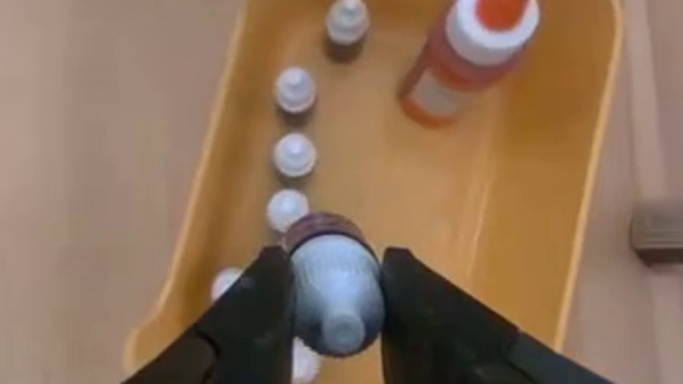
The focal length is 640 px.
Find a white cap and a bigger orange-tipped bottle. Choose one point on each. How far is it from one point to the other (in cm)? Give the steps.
White cap: pixel (296, 149), depth ≈ 26.2 cm
Bigger orange-tipped bottle: pixel (482, 32), depth ≈ 20.9 cm
Offset in the image plane ≈ 6.9 cm
Depth offset = 26.2 - 20.9 = 5.3 cm
Total distance = √(offset in the image plane² + depth offset²) = √(6.9² + 5.3²) = 8.7 cm
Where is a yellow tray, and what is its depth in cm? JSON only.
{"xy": [464, 191], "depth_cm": 29.7}
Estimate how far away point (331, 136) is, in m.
0.304
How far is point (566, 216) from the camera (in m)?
0.225
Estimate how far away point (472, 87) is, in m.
0.237
